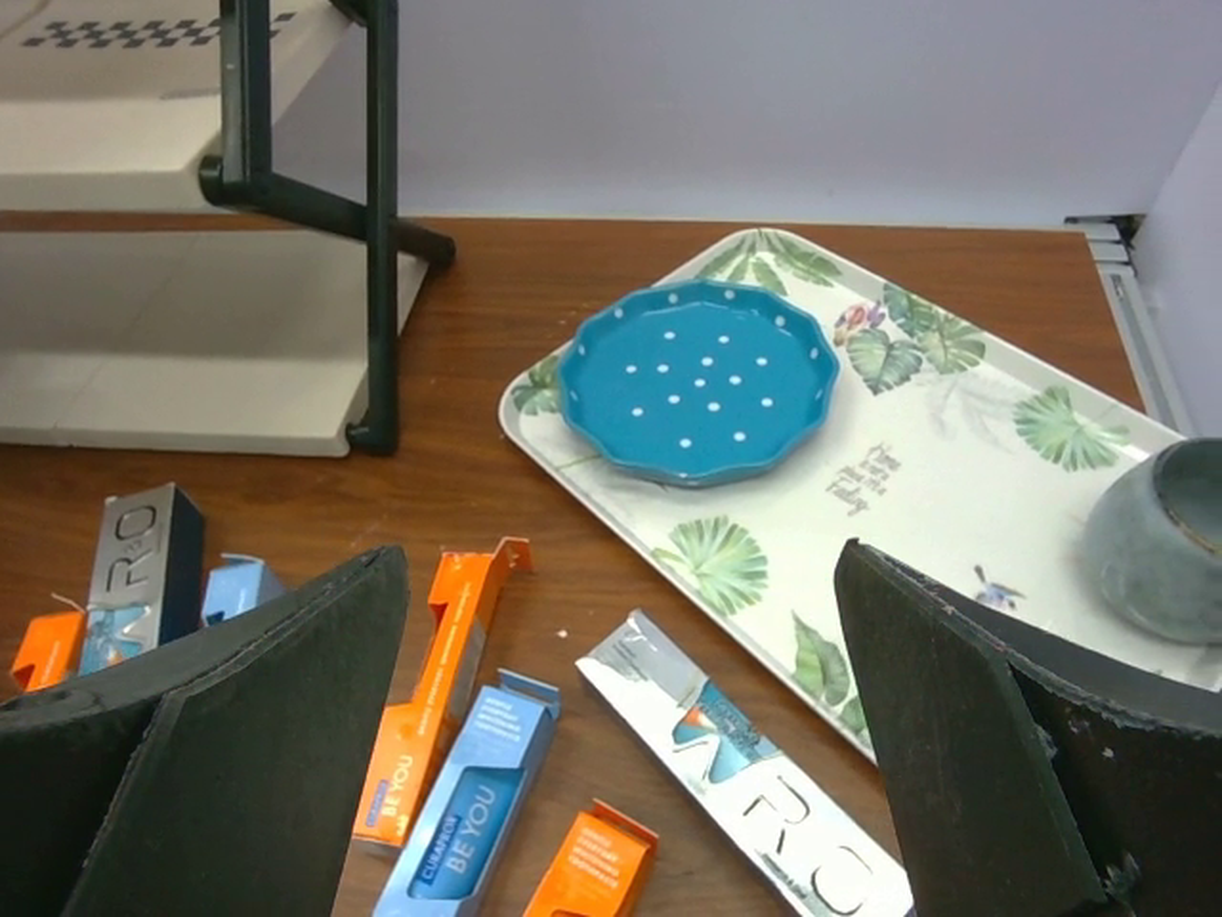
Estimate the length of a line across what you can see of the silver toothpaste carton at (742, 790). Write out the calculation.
Physical span ≈ 4.5 cm
Opposite edges: (714, 818), (782, 751)
Span in pixels = √((782 − 714)² + (818 − 751)²) = 95 px
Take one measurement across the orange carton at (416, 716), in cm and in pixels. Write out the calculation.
Physical span ≈ 15.9 cm
Opposite edges: (360, 840), (490, 554)
Span in pixels = √((490 − 360)² + (840 − 554)²) = 314 px
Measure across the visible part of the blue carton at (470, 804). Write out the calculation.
Physical span ≈ 4.4 cm
Opposite edges: (434, 787), (513, 824)
Span in pixels = √((513 − 434)² + (824 − 787)²) = 87 px
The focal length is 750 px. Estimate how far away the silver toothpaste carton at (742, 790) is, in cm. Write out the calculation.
Depth = focal length × physical span ÷ span in pixels = 750 × 4.5 ÷ 95 = 35.5 cm
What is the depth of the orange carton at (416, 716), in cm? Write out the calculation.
Depth = focal length × physical span ÷ span in pixels = 750 × 15.9 ÷ 314 = 38.0 cm
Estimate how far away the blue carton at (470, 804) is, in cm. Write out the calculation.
Depth = focal length × physical span ÷ span in pixels = 750 × 4.4 ÷ 87 = 37.9 cm
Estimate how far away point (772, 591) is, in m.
0.45
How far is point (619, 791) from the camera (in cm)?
39.1
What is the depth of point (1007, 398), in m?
0.52
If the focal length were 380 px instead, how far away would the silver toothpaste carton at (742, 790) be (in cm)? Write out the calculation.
Depth = focal length × physical span ÷ span in pixels = 380 × 4.5 ÷ 95 = 18.0 cm
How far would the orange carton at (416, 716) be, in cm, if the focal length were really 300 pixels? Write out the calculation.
Depth = focal length × physical span ÷ span in pixels = 300 × 15.9 ÷ 314 = 15.2 cm
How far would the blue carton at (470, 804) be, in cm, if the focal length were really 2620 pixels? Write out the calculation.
Depth = focal length × physical span ÷ span in pixels = 2620 × 4.4 ÷ 87 = 132.5 cm
